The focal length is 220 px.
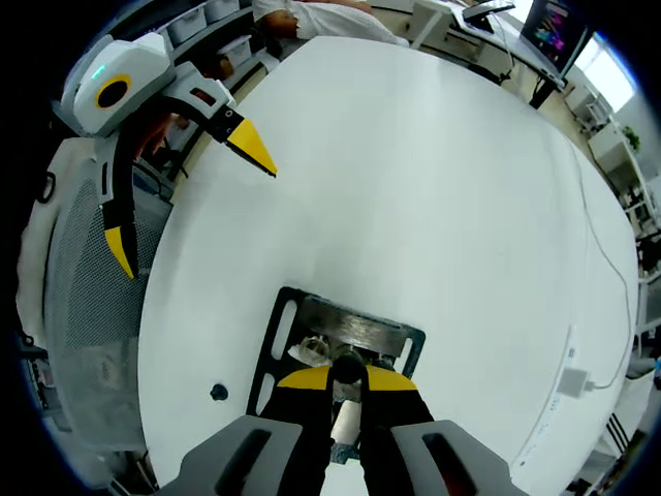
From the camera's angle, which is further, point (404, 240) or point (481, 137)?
point (481, 137)

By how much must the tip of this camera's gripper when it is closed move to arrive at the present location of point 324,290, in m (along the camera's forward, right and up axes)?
(0.066, -0.018, 0.037)

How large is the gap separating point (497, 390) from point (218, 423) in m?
0.317

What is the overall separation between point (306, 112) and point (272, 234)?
0.168 m

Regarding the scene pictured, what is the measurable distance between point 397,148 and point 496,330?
0.226 metres

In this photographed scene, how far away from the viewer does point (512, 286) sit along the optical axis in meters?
0.189

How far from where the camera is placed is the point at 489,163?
214mm

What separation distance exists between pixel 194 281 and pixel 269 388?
13.3 centimetres

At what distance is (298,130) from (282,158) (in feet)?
0.148

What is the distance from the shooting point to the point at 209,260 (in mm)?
198

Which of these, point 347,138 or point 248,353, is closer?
point 248,353

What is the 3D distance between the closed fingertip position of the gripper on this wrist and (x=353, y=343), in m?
0.017

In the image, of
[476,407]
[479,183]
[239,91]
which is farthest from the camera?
[239,91]

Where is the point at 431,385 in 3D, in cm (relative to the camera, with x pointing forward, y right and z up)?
(17.5, 8.7, -11.9)

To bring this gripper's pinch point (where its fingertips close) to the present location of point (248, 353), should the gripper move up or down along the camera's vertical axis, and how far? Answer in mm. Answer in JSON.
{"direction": "down", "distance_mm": 25}

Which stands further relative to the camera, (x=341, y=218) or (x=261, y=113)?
(x=261, y=113)

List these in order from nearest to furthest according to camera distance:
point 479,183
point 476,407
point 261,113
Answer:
point 476,407 → point 479,183 → point 261,113

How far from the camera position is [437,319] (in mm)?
186

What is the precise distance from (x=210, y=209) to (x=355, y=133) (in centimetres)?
18.5

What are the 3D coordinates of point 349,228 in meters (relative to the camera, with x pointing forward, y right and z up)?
(0.201, 0.008, 0.031)

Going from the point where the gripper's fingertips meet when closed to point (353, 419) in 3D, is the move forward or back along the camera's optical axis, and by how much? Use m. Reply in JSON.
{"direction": "forward", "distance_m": 0.020}

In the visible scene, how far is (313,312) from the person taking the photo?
14.6 centimetres

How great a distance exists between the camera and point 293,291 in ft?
0.610

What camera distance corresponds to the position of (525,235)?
19.9 cm

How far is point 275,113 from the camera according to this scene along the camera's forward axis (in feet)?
0.755

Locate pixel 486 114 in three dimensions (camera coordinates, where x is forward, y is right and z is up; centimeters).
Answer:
(23.2, 23.4, 23.9)

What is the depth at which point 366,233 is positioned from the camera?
200 millimetres
